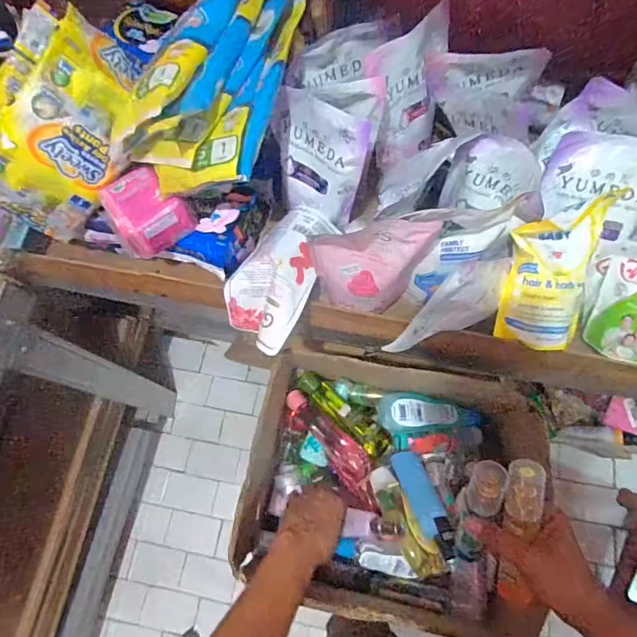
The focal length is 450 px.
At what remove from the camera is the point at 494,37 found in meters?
0.731

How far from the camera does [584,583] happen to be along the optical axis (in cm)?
43.1

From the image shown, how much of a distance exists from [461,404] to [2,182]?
670 mm

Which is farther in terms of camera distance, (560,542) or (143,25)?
(143,25)

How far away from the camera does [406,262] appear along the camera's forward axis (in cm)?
48.4

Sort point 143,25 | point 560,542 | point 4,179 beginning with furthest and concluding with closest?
point 143,25
point 4,179
point 560,542

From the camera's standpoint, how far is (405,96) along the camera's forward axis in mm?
553

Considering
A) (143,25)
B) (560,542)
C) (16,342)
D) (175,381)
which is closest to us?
(560,542)

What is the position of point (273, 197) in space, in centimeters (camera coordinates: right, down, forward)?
(-6.5, -17.4, 64.6)

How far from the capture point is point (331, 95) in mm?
494

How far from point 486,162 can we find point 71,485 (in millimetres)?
1036

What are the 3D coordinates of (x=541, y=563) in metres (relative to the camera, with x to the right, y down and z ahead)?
(0.219, 0.240, 0.441)

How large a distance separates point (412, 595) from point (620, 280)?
482mm

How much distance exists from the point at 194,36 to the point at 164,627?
4.442ft

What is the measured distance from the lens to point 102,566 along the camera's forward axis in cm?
113.6

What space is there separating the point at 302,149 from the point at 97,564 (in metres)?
1.134

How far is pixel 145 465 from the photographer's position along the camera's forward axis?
125.6cm

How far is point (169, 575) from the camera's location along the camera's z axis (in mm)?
1229

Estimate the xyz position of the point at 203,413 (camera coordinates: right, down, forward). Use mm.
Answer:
(-344, 286, 1351)

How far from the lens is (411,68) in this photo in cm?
53.1

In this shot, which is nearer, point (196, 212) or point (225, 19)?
point (225, 19)

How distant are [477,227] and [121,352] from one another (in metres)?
0.895
